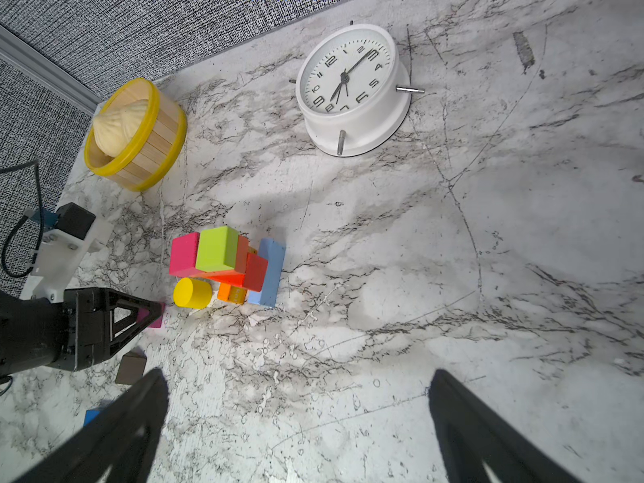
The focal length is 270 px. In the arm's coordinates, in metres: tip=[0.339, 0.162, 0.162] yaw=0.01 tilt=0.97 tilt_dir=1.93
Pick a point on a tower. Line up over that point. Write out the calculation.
Tower: pixel (225, 263)
Spot straight below the gripper: (379, 371)
Gap right in the picture ≈ -0.089 m
Gap up in the picture ≈ 0.073 m
Picture right, in the arm's axes = (cos(yaw), sin(yaw)) = (cos(0.01), sin(0.01)) = (1.000, 0.010)
Picture up, in the arm's axes = (-sin(yaw), cos(yaw)) = (-0.010, 1.000)
Move = gap right · picture right + gap up · picture up = -0.089 · (1.000, 0.010) + 0.073 · (-0.010, 1.000) = (-0.090, 0.072) m
Target = tip + move = (0.339, 0.162) + (-0.090, 0.072) = (0.249, 0.234) m
Length of the move = √((-0.090)² + 0.072²) = 0.115 m
Lined up before the move (within 0.02 m)? 0.115 ≥ 0.02, so no
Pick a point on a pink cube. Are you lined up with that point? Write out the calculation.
Pink cube: pixel (157, 308)
Spot straight below the gripper: (379, 371)
Gap right in the picture ≈ -0.258 m
Gap up in the picture ≈ 0.066 m
Picture right, in the arm's axes = (cos(yaw), sin(yaw)) = (cos(0.01), sin(0.01)) = (1.000, 0.010)
Picture up, in the arm's axes = (-sin(yaw), cos(yaw)) = (-0.010, 1.000)
Move = gap right · picture right + gap up · picture up = -0.258 · (1.000, 0.010) + 0.066 · (-0.010, 1.000) = (-0.259, 0.063) m
Target = tip + move = (0.339, 0.162) + (-0.259, 0.063) = (0.080, 0.225) m
Length of the move = √((-0.259)² + 0.063²) = 0.267 m
Lined up (within 0.02 m)? 0.267 ≥ 0.02, so no
